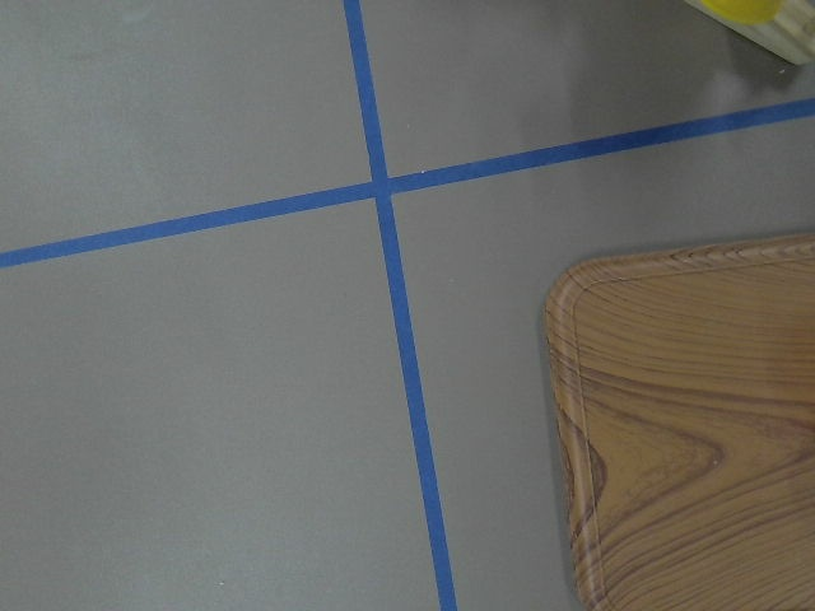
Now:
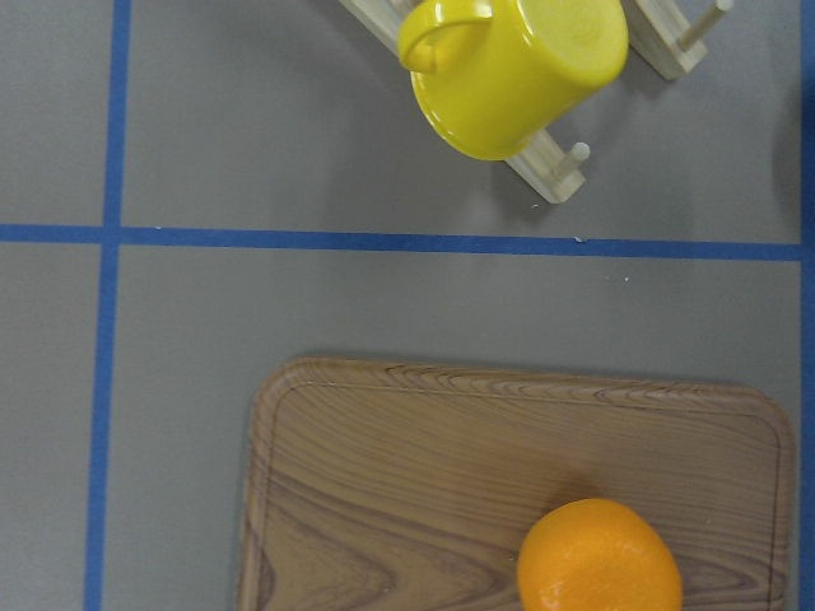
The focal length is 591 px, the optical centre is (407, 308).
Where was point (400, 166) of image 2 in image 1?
[638, 63]
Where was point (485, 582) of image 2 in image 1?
[812, 440]
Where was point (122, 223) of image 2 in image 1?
[389, 174]
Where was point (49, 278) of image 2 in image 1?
[335, 237]
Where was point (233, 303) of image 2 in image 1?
[505, 226]
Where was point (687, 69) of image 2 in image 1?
out of view
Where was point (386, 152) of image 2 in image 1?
[622, 53]
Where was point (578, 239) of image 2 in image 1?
out of view
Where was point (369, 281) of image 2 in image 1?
[631, 179]
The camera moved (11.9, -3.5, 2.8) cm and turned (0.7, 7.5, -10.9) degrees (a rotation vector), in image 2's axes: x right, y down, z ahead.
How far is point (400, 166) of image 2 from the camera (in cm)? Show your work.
In image 1: (638, 63)
Lens distortion: small
Without the rotation = (638, 63) rotated by (-0.7, -7.5, 10.9) degrees = (591, 121)
Disparity in x = 591 - 400 = 191 px
Pixels from centre = 591 - 407 = 184 px
Depth = (focal length * move right - pixels from centre * move ahead) / disparity = (591 * 11.9 - 184 * 2.8) / 191 = (7032.9 - 515.2) / 191 = 6517.7 / 191 = 34.1 cm
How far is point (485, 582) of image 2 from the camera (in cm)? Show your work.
In image 1: (812, 440)
Lens distortion: small
Without the rotation = (812, 440) rotated by (-0.7, -7.5, 10.9) degrees = (679, 500)
Disparity in x = 679 - 485 = 194 px
Pixels from centre = 679 - 407 = 272 px
Depth = (focal length * move right - pixels from centre * move ahead) / disparity = (591 * 11.9 - 272 * 2.8) / 194 = (7032.9 - 761.6) / 194 = 6271.3 / 194 = 32.3 cm
